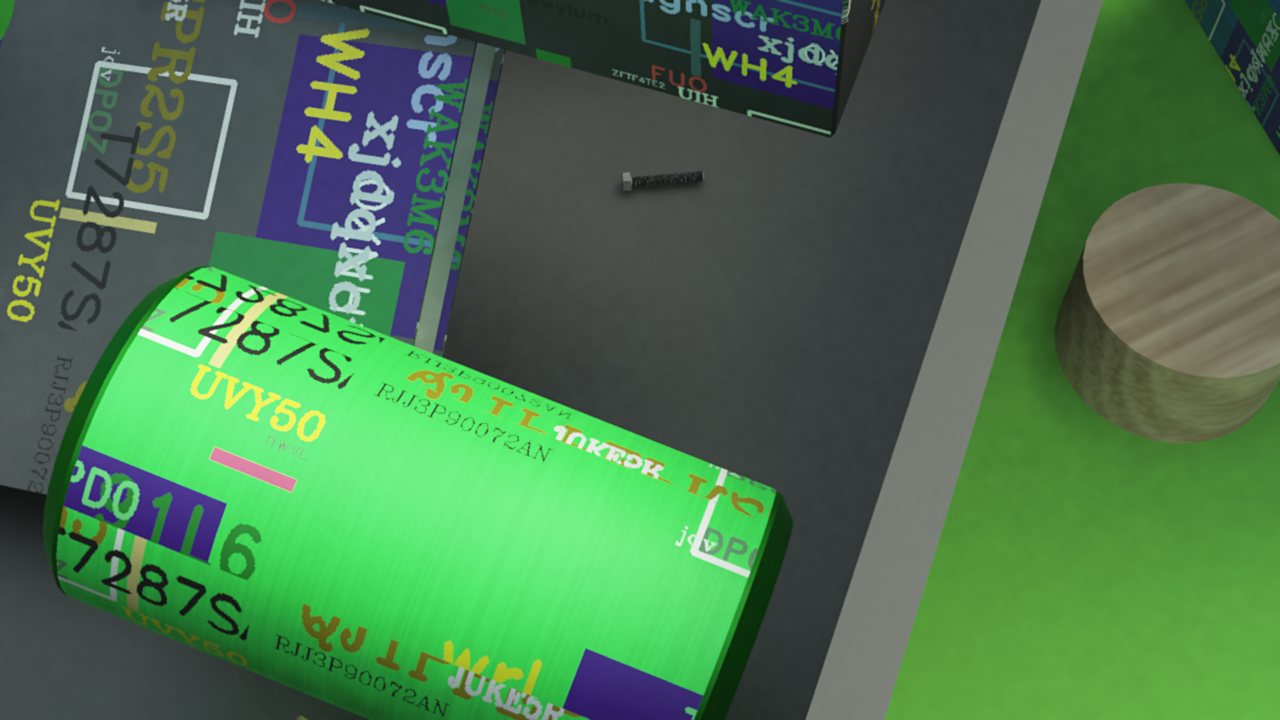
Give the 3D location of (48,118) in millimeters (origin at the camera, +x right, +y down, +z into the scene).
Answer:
(-130, -53, 393)

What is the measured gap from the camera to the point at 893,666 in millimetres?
227

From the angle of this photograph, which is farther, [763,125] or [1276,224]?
[763,125]

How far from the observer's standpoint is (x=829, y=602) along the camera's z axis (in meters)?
0.412

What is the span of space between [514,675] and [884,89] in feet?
0.807

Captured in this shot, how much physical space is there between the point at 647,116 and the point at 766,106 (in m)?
0.139

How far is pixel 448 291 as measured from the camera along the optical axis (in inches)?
15.18

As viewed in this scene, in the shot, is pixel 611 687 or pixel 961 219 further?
pixel 961 219

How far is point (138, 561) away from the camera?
1.003 ft

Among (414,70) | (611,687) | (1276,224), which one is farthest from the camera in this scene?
(1276,224)

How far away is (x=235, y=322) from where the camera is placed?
1.030 feet

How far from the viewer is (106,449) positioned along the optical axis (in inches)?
11.87

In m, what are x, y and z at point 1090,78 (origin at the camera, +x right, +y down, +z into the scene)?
(0.125, -0.078, 0.498)

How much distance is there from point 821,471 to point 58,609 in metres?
0.179

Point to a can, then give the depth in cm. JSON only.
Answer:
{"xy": [399, 523], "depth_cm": 29.9}

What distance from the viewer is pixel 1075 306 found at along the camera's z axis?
1.422 feet

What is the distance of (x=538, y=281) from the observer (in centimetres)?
45.6

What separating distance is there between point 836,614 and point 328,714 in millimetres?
116
